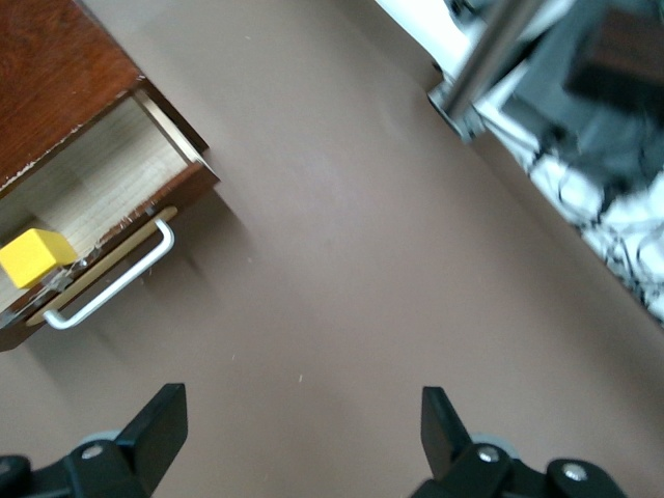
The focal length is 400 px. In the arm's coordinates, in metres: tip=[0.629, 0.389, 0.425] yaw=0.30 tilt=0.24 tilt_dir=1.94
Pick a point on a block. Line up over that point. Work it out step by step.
Block: pixel (37, 251)
Where the gripper would land: (330, 328)
Error right in the picture: about -0.312 m
Error up in the picture: about 0.095 m
Picture right, in the arm's axes = (cos(yaw), sin(yaw)) = (cos(0.30), sin(0.30)) = (0.955, 0.296)
Picture up, in the arm's axes = (-sin(yaw), cos(yaw)) = (-0.296, 0.955)
Move = error right * picture right + error up * picture up = -0.312 * (0.955, 0.296) + 0.095 * (-0.296, 0.955) = (-0.326, -0.002) m
New position = tip + move = (0.629, 0.389) + (-0.326, -0.002) = (0.303, 0.387) m
Length of the move = sqrt((-0.326)^2 + (-0.002)^2) = 0.326 m
Lined up before moving (within 0.02 m)? 0.326 >= 0.02, so no
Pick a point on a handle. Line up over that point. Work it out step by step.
Handle: pixel (49, 313)
Where the gripper would land: (330, 328)
Error right in the picture: about -0.318 m
Error up in the picture: about 0.028 m
Picture right, in the arm's axes = (cos(yaw), sin(yaw)) = (cos(0.30), sin(0.30)) = (0.955, 0.296)
Picture up, in the arm's axes = (-sin(yaw), cos(yaw)) = (-0.296, 0.955)
Move = error right * picture right + error up * picture up = -0.318 * (0.955, 0.296) + 0.028 * (-0.296, 0.955) = (-0.312, -0.067) m
New position = tip + move = (0.629, 0.389) + (-0.312, -0.067) = (0.317, 0.322) m
Length of the move = sqrt((-0.312)^2 + (-0.067)^2) = 0.319 m
Lined up before moving (within 0.02 m)? 0.319 >= 0.02, so no
